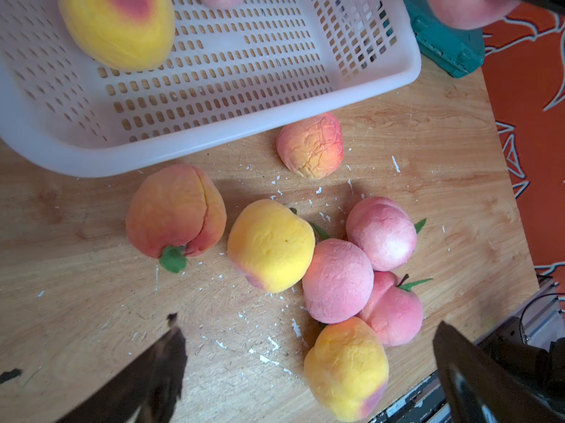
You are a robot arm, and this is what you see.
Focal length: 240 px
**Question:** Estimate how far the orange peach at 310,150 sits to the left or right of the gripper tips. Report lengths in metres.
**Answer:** 0.010 meters right

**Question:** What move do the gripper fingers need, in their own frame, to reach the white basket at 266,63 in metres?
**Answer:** 0.043 meters left, 0.101 meters up and 0.272 meters forward

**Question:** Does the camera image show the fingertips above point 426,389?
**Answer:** yes

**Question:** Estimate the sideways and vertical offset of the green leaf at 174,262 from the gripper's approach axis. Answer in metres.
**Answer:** 0.100 meters left and 0.034 meters down

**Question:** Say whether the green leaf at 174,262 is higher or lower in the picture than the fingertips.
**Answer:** higher

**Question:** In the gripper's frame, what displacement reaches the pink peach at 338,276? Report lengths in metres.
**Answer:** 0.034 meters right, 0.063 meters down and 0.102 meters forward

